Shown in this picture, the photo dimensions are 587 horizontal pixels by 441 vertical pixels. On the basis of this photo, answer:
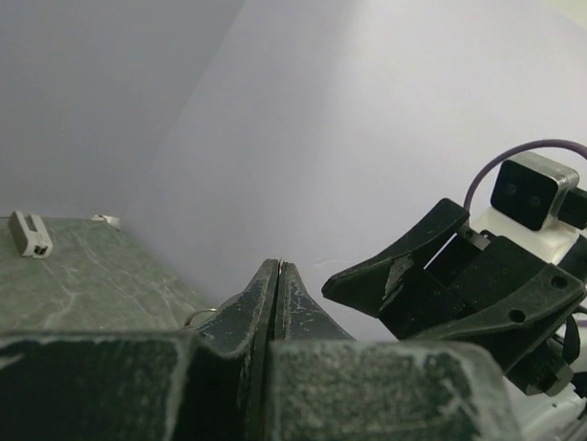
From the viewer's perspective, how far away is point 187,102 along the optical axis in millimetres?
860

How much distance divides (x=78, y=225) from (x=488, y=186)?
81.2 cm

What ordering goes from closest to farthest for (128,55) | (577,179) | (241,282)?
(577,179) < (128,55) < (241,282)

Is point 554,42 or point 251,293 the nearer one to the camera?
point 251,293

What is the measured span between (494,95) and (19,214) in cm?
86.2

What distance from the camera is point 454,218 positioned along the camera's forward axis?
0.261 m

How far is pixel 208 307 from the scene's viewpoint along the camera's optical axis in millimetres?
767

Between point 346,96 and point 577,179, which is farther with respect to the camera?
point 346,96

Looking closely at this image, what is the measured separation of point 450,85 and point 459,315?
1.976 feet

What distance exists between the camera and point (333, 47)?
773 millimetres

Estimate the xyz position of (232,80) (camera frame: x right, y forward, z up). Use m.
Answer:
(-0.134, 0.831, 0.309)

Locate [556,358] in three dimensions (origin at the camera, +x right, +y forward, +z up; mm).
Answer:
(227, 316, -119)

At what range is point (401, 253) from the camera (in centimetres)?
24.3

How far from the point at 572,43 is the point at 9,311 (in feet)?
3.203

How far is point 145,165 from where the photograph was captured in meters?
0.876

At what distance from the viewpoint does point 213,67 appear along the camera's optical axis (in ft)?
2.765

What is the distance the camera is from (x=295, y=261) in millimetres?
797

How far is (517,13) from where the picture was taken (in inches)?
26.96

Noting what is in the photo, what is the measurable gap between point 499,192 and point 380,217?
0.488m

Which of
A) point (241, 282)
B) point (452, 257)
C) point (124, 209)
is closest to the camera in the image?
point (452, 257)

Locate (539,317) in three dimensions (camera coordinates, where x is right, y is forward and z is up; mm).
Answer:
(133, 198, -52)

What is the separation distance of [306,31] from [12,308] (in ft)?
2.335

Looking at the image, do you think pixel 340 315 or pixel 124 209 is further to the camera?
pixel 124 209
